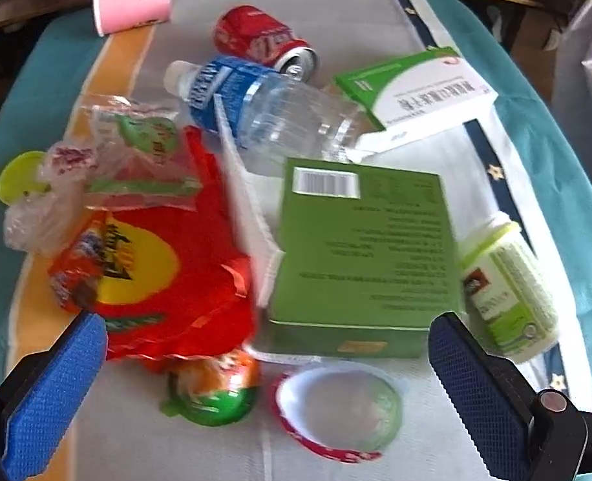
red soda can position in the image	x=264, y=40
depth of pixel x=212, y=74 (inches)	10.2
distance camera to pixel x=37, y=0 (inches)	15.8
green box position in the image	x=364, y=259
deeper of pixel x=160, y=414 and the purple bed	not in frame
